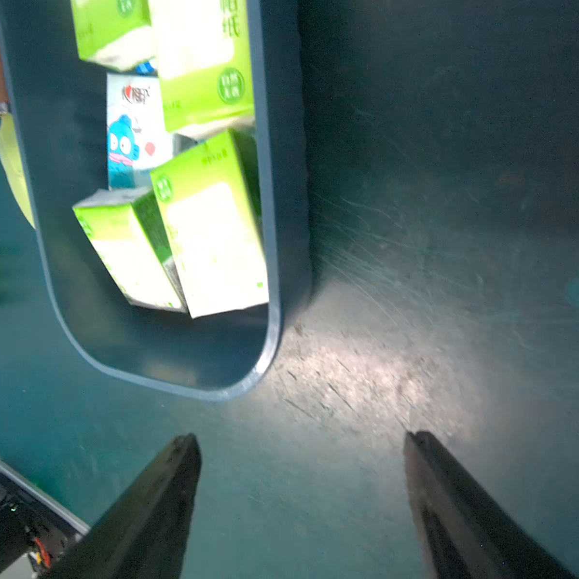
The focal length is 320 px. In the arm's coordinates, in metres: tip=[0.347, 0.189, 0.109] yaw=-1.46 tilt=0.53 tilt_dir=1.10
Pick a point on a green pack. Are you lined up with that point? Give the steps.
Green pack: at (115, 37)
Spot straight below the gripper: (379, 349)
Gap right in the image ≈ -0.120 m
Gap up in the image ≈ 0.145 m
Image right, in the arm's axes = (cos(yaw), sin(yaw)) = (cos(-1.46), sin(-1.46)) = (0.111, -0.994)
Image up, in the arm's axes = (-sin(yaw), cos(yaw)) = (0.994, 0.111)
Move = gap right * image right + gap up * image up = -0.120 * (0.111, -0.994) + 0.145 * (0.994, 0.111) = (0.131, 0.135) m
Target = tip + move = (0.347, 0.189) + (0.131, 0.135) = (0.478, 0.324) m
Length of the move = sqrt(0.131^2 + 0.135^2) = 0.188 m
Lined up (within 0.02 m)? 0.188 >= 0.02, so no
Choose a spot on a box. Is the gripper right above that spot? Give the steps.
Box: at (205, 184)
Spot straight below the gripper: (379, 349)
Gap right in the image ≈ -0.070 m
Gap up in the image ≈ 0.080 m
Image right, in the arm's axes = (cos(yaw), sin(yaw)) = (cos(-1.46), sin(-1.46)) = (0.111, -0.994)
Image up, in the arm's axes = (-sin(yaw), cos(yaw)) = (0.994, 0.111)
Move = gap right * image right + gap up * image up = -0.070 * (0.111, -0.994) + 0.080 * (0.994, 0.111) = (0.072, 0.078) m
Target = tip + move = (0.347, 0.189) + (0.072, 0.078) = (0.419, 0.267) m
Length of the move = sqrt(0.072^2 + 0.078^2) = 0.106 m
Lined up (within 0.02 m)? 0.106 >= 0.02, so no
